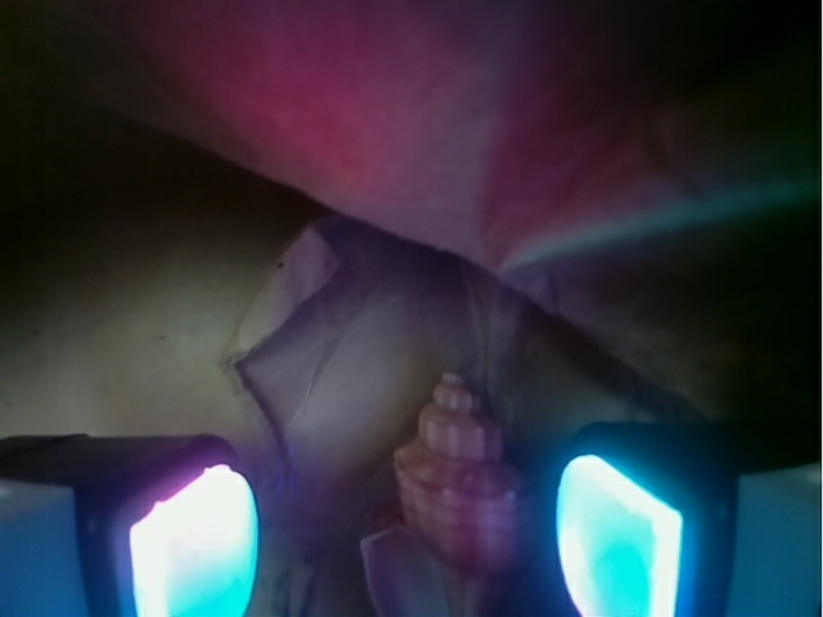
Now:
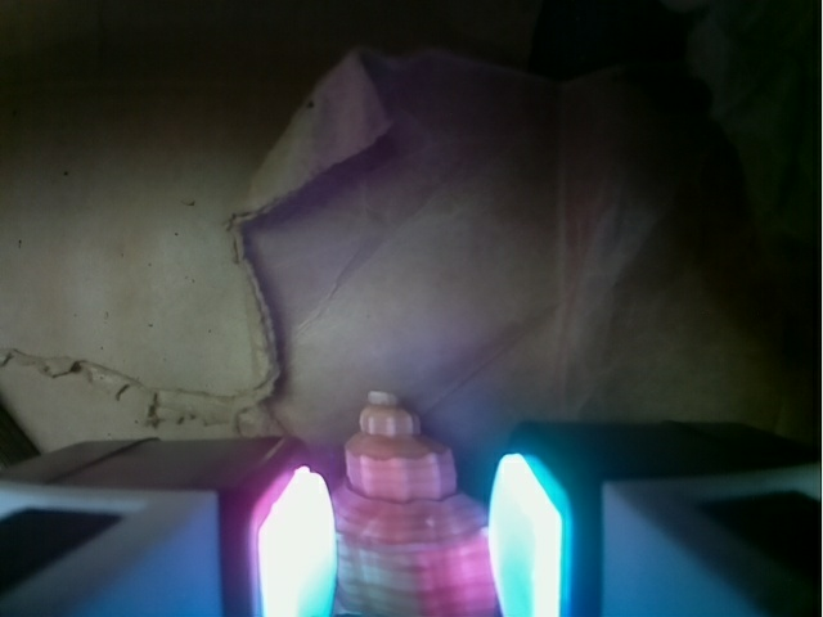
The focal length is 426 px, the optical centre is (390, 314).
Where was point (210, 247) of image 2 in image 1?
[188, 371]
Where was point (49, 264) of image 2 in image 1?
[42, 418]
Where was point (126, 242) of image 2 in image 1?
[110, 383]
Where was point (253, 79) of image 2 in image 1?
[191, 216]
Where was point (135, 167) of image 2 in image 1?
[102, 316]
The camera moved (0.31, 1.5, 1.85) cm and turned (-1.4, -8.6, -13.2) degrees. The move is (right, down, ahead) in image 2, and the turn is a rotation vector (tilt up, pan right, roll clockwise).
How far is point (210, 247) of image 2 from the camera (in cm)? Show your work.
Same point in image 1: (188, 371)
Lens distortion: small
With the camera's turn undone = (188, 371) rotated by (1.4, 8.6, 13.2) degrees = (256, 320)
Shift in y = 320 - 247 = 73 px
Pixels from centre = 320 - 314 = 6 px
Depth = (focal length · move down - pixels from centre · move ahead) / shift = (426 · 1.5 - 6 · 1.85) / 73 = (639 - 11.1) / 73 = 627.9 / 73 = 8.6 cm
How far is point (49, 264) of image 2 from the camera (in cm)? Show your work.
Same point in image 1: (42, 418)
Lens distortion: too large to triangulate
Estimated depth ≈ 8.4 cm
